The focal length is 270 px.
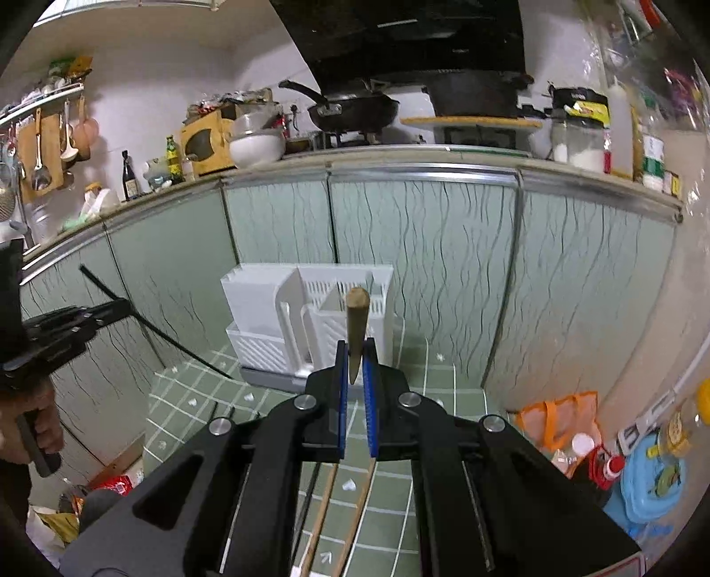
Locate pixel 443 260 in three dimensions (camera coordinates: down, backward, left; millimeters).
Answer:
(-52, -598, -209)

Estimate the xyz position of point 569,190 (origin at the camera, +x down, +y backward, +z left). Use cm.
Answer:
(-18.0, -37.7, -41.8)

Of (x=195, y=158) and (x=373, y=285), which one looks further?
(x=195, y=158)

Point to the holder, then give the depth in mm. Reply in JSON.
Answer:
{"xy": [266, 302], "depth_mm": 351}

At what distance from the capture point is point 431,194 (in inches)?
21.38

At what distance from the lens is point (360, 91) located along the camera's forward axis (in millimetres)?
706

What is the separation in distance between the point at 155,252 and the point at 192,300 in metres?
0.221

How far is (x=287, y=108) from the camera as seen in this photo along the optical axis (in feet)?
3.917

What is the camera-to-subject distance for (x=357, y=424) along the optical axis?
1.123ft

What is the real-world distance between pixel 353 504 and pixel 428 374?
24.1cm

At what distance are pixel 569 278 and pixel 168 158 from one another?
5.305 ft

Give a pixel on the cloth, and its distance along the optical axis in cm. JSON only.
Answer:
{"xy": [199, 399], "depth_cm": 38.2}

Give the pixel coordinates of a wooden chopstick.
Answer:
(356, 320)

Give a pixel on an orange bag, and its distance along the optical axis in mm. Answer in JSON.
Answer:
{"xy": [559, 417], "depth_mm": 447}

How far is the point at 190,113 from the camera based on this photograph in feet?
3.200

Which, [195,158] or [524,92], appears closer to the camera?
[524,92]

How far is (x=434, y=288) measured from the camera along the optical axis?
25.18 inches

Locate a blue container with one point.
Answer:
(649, 482)

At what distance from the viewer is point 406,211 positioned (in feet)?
1.932

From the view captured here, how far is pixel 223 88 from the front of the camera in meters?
1.182

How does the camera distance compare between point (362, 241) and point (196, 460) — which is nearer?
point (196, 460)

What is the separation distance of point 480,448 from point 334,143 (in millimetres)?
1045
